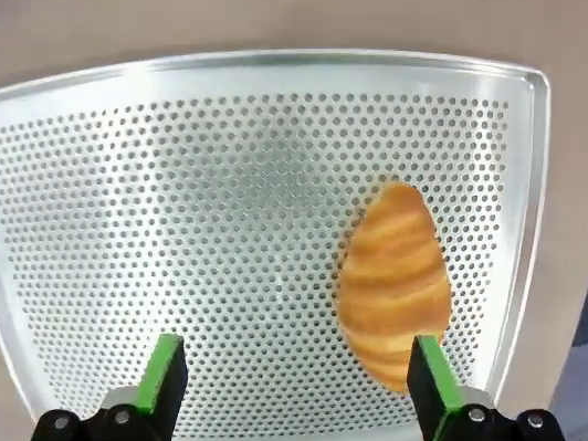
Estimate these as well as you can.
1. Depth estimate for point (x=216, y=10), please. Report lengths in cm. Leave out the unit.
20.8
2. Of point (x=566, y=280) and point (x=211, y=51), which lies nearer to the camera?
point (x=211, y=51)
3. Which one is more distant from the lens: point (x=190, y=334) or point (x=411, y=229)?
point (x=190, y=334)
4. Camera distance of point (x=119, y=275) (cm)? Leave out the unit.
24.7
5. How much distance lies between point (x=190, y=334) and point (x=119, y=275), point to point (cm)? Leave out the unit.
6.2
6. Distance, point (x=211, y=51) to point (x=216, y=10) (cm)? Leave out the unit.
2.5
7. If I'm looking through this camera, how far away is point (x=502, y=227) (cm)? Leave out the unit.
25.3
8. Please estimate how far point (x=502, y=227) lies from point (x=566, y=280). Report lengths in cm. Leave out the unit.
9.2
